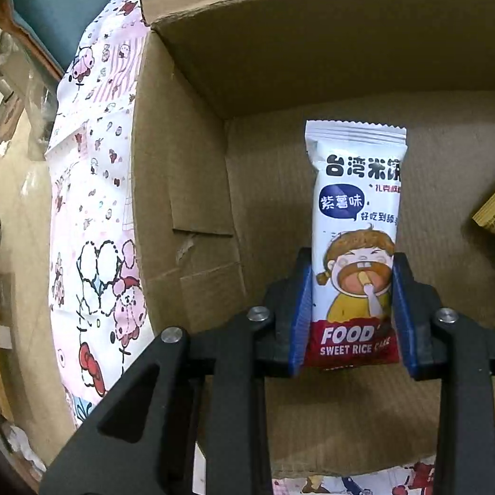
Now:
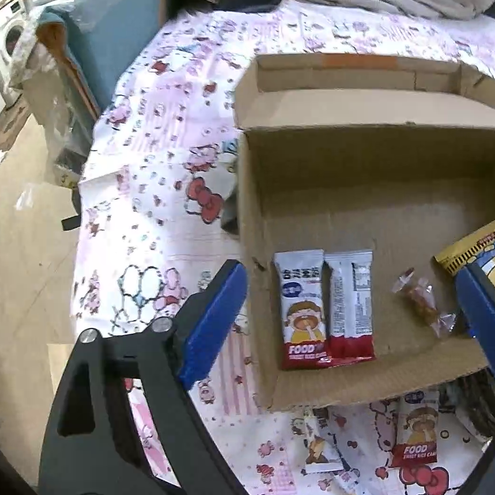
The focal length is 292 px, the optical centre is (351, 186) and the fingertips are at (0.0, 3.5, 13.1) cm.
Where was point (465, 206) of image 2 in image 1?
out of view
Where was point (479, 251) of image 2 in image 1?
out of view
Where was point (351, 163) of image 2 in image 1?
[348, 64]
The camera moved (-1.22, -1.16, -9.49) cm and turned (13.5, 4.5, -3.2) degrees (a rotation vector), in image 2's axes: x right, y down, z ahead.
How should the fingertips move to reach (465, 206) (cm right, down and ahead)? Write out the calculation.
Same point in image 1: out of view, so can't triangulate
Depth by eye ≈ 31.3 cm
Right of the camera ≈ 13.0 cm
Down from the camera ≈ 2.3 cm
From the fingertips = (right, down, depth) − fingertips = (13.0, 2.3, 31.3) − (0.0, 3.5, 13.1) = (13.0, -1.2, 18.2) cm
Between the fingers? no
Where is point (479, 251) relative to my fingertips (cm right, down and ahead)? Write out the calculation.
Same point in image 1: out of view, so can't triangulate
Depth by eye ≈ 26.2 cm
Right of the camera ≈ 12.5 cm
Down from the camera ≈ 6.5 cm
From the fingertips = (right, down, depth) − fingertips = (12.5, 6.5, 26.2) − (0.0, 3.5, 13.1) = (12.5, 3.0, 13.1) cm
Between the fingers? no
